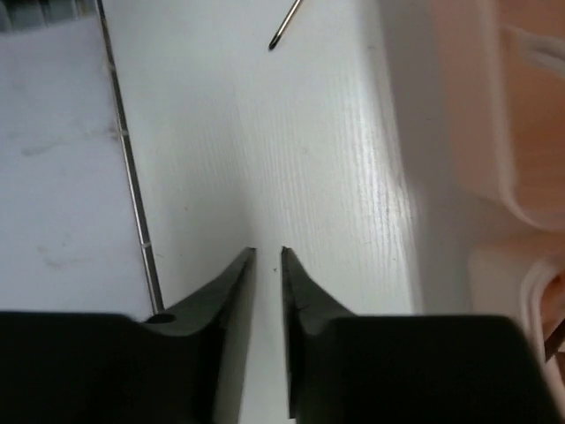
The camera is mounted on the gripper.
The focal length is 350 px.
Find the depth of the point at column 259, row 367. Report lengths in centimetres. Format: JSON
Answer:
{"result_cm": 29.5}
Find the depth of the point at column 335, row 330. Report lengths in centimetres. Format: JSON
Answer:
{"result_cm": 3.3}
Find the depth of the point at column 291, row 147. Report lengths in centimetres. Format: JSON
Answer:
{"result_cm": 27.3}
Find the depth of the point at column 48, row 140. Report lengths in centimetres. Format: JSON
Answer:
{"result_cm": 28.8}
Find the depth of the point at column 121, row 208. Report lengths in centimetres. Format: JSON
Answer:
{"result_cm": 28.9}
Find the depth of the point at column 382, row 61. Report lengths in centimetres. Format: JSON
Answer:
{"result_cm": 26.0}
